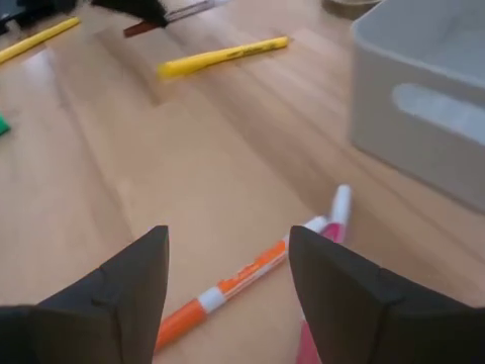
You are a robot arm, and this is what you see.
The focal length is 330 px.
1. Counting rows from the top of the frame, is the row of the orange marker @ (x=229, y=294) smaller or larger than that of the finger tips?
Larger
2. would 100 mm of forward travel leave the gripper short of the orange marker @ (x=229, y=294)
No
